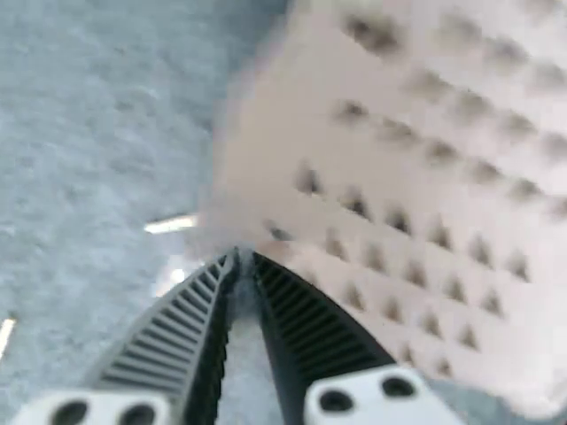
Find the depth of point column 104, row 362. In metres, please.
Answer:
I'd say 0.085 meters.
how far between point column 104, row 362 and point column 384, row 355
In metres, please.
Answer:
It comes to 0.059 meters.
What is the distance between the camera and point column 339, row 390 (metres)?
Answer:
About 0.074 meters.
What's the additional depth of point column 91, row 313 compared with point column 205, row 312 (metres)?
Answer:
About 0.120 meters further away.
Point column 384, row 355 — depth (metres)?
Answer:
0.086 meters from the camera.
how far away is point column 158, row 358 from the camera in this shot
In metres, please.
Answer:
Roughly 0.087 meters.
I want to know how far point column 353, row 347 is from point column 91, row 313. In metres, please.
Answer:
Around 0.180 meters, point to point.
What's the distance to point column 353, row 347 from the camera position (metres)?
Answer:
It's about 0.090 meters away.
